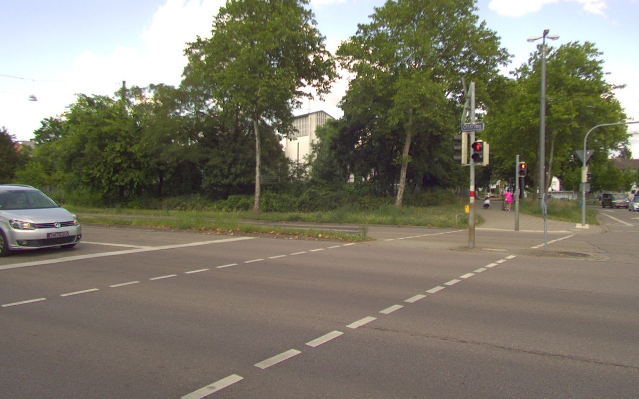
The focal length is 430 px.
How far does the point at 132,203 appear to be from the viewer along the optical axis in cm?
3241

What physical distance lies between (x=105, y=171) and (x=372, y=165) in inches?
782

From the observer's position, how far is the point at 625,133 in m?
30.9

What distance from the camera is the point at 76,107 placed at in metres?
33.7

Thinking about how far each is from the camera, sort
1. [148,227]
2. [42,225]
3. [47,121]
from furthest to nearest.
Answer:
[47,121], [148,227], [42,225]

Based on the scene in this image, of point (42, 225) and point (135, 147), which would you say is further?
point (135, 147)

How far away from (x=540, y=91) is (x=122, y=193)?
1390 inches

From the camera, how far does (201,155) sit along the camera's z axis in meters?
30.8

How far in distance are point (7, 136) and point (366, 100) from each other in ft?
172

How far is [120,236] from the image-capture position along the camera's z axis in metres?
14.3

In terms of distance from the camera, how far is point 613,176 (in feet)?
212

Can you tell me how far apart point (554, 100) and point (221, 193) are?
25.8m

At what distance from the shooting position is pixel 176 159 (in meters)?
29.0

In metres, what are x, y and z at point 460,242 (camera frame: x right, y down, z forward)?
(4.39, 1.29, 13.32)

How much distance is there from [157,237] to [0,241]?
4.56m

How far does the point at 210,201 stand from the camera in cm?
3211

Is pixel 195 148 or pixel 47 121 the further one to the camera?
pixel 47 121

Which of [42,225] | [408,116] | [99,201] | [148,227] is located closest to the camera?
[42,225]

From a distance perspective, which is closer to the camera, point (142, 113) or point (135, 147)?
point (135, 147)

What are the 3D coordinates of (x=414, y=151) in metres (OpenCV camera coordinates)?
(7.19, -3.49, 32.18)

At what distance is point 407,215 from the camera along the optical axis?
23.3 metres

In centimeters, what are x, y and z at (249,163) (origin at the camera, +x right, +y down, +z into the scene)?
(-503, -250, 3045)

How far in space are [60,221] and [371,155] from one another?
942 inches
